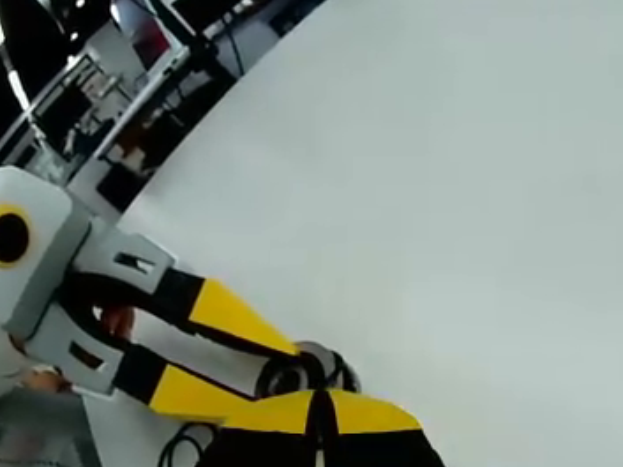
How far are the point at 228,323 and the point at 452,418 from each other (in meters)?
0.09

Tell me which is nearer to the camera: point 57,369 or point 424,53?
point 57,369

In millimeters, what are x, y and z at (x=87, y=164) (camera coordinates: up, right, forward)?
(669, -2321, 3311)

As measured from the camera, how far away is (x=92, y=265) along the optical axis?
16.6 cm

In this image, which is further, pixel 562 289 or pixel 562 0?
pixel 562 0

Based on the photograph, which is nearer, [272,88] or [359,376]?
[359,376]

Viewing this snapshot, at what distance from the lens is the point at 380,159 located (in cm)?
23.3

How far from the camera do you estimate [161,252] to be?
0.547 ft

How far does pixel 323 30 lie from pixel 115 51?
559.2cm

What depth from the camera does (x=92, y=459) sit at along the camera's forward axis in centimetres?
23.9

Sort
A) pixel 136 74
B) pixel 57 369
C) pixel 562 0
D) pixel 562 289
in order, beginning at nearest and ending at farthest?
pixel 562 289 → pixel 57 369 → pixel 562 0 → pixel 136 74

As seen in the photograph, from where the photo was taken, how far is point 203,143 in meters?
0.51

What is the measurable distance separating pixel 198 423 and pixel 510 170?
0.21m

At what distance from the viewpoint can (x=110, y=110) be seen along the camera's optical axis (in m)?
4.10

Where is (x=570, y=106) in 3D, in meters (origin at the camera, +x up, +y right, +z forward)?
(0.067, 0.141, 0.158)

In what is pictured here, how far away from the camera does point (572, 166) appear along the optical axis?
0.14m

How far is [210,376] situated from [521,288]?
167 millimetres

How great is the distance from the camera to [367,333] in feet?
0.52

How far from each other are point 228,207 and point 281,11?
198.7 centimetres

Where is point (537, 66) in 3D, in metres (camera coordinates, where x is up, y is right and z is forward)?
(0.108, 0.148, 0.194)

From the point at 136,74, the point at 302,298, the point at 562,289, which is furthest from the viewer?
the point at 136,74

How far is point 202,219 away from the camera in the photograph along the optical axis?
34.3 cm
